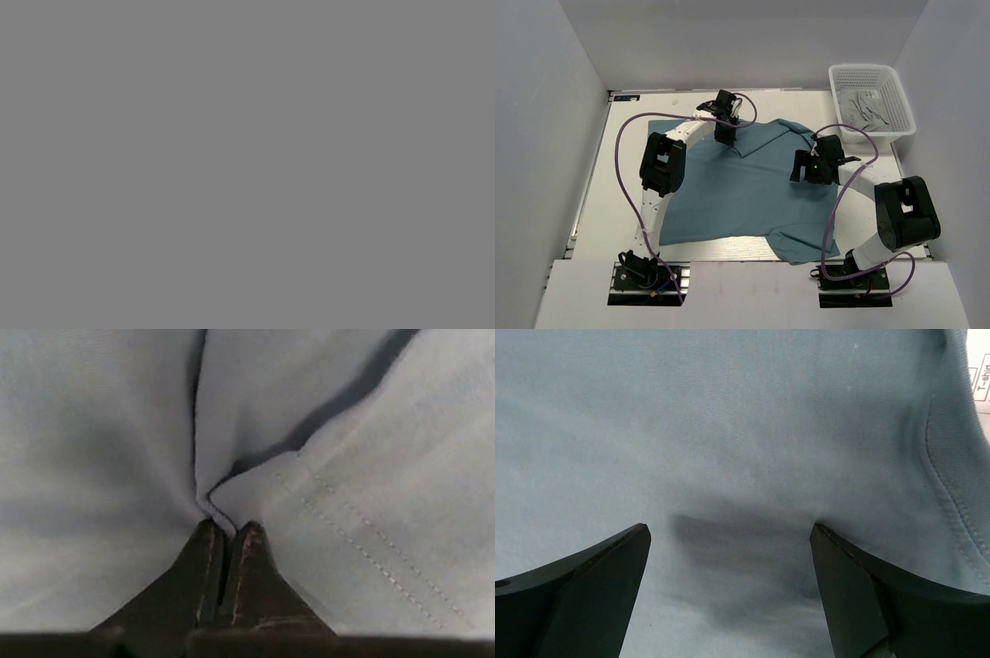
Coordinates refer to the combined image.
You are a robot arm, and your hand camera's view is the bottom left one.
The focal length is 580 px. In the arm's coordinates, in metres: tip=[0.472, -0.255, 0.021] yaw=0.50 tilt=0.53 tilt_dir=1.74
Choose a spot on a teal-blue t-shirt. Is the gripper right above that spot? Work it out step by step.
Teal-blue t-shirt: pixel (17, 335)
Where the gripper would land: (233, 536)
Gap right in the picture ≈ -0.044 m
Gap up in the picture ≈ 0.053 m
Picture right, in the arm's axes = (cos(yaw), sin(yaw)) = (cos(0.50), sin(0.50)) = (0.878, 0.479)
Picture up, in the arm's axes = (-sin(yaw), cos(yaw)) = (-0.479, 0.878)
Move = gap right × picture right + gap up × picture up = -0.044 × (0.878, 0.479) + 0.053 × (-0.479, 0.878) = (-0.064, 0.025) m
Goal = tip + move = (0.472, -0.255) + (-0.064, 0.025) = (0.408, -0.230) m
Length of the move = √((-0.064)² + 0.025²) = 0.069 m
Lined up (within 0.02 m)? 0.069 ≥ 0.02, so no
